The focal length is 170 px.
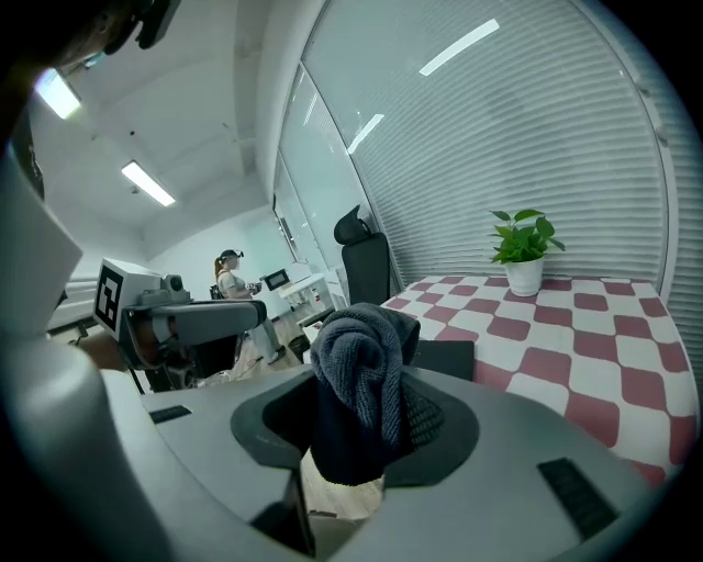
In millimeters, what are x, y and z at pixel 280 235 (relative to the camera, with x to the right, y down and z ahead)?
(-1607, -1010, 3448)

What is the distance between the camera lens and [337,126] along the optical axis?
30.10 inches

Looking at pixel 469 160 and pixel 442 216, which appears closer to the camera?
pixel 469 160

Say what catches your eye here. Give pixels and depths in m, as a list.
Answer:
- bunched cloth [363, 368]: 0.081 m

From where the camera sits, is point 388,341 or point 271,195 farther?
point 271,195

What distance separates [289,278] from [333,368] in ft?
8.507

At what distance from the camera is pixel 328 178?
1.084 meters

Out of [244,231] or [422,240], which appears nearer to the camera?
[422,240]

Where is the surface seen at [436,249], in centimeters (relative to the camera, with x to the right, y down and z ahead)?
(36.0, -13.4, 66.5)

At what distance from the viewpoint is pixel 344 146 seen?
79.7 cm

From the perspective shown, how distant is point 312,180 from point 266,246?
8.379 feet

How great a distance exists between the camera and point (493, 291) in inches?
15.40

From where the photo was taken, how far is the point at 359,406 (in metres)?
0.075

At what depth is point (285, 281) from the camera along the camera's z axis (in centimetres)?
246.0

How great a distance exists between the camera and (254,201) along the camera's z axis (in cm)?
315.9

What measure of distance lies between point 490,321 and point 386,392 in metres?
0.367

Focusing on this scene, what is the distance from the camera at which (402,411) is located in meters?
0.074

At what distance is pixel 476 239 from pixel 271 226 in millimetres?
3777
